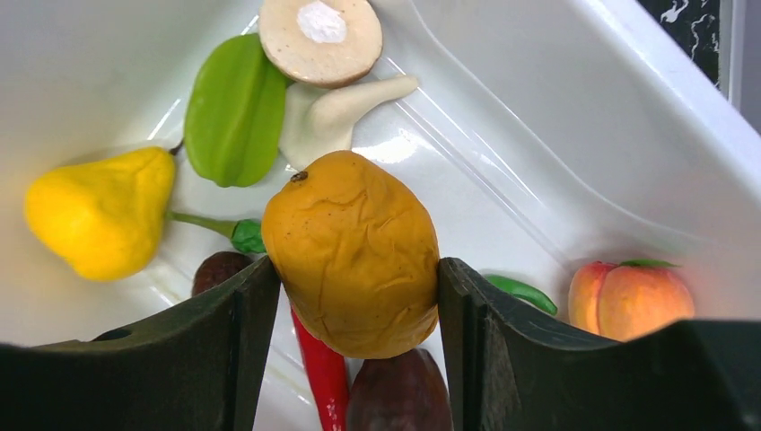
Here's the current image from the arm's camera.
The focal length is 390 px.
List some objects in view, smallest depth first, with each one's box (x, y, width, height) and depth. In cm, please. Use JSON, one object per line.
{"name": "yellow pear", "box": [24, 146, 152, 136], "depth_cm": 21.7}
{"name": "green carambola", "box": [184, 33, 104, 155], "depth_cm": 22.3}
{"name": "beige round slice", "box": [258, 0, 124, 88], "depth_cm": 23.3}
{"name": "white mushroom slice", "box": [279, 75, 139, 96], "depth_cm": 24.6}
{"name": "dark brown fruit", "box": [347, 347, 106, 84], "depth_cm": 24.9}
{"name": "peach", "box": [569, 261, 126, 80], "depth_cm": 25.0}
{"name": "white plastic bin", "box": [0, 0, 761, 431], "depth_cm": 25.3}
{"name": "green chili pepper", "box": [167, 211, 99, 43], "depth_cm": 26.4}
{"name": "red chili pepper", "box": [291, 308, 58, 123], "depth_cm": 27.6}

